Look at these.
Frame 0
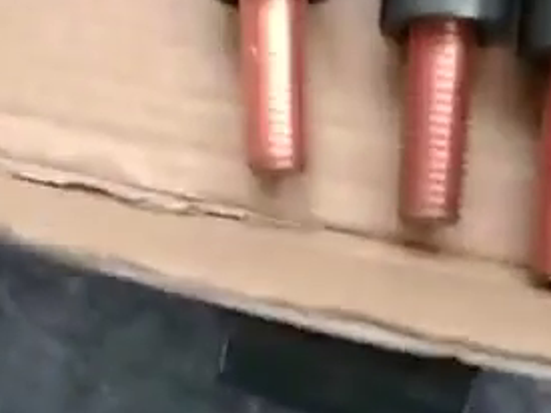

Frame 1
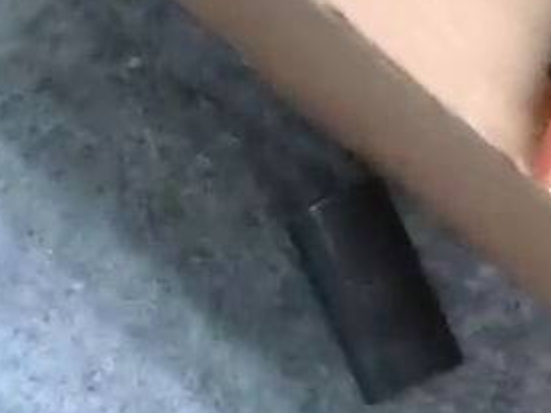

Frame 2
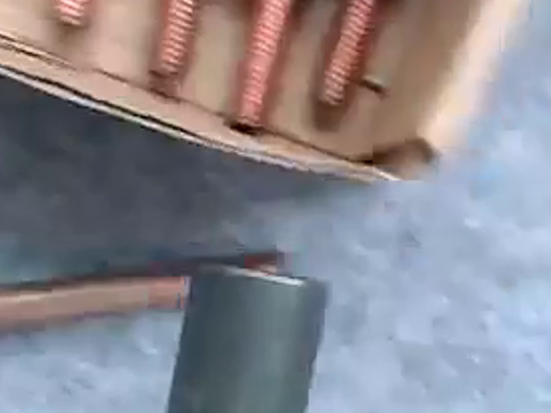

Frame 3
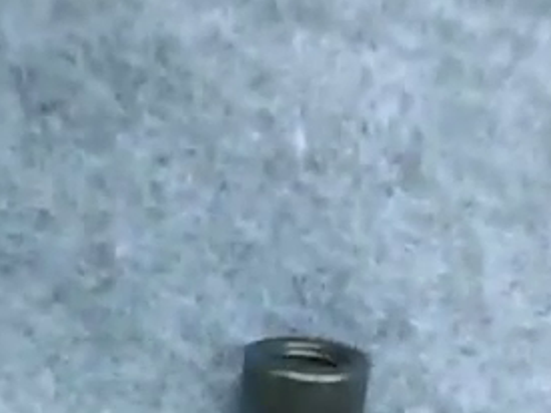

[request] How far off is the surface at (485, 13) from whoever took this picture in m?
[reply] 0.126m
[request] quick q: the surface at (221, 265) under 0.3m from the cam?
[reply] yes
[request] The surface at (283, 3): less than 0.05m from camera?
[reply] no
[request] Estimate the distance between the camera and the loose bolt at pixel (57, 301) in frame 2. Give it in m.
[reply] 0.191m
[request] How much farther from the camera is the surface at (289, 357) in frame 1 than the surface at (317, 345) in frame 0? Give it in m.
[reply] 0.036m
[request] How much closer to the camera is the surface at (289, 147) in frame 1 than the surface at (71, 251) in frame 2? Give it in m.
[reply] 0.034m
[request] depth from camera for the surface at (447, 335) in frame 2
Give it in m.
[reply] 0.201m
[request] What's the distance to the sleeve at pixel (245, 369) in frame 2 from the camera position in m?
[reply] 0.121m
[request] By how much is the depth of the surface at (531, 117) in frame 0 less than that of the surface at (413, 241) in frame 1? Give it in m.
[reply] 0.028m
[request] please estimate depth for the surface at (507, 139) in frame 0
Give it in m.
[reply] 0.136m
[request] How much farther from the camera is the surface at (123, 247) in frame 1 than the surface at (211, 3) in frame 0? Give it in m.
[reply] 0.023m
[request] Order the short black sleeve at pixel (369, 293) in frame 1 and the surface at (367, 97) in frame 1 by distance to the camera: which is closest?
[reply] the surface at (367, 97) in frame 1
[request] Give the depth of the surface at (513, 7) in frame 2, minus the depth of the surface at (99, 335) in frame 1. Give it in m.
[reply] -0.025m
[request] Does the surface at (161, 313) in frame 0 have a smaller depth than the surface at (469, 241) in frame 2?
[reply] yes
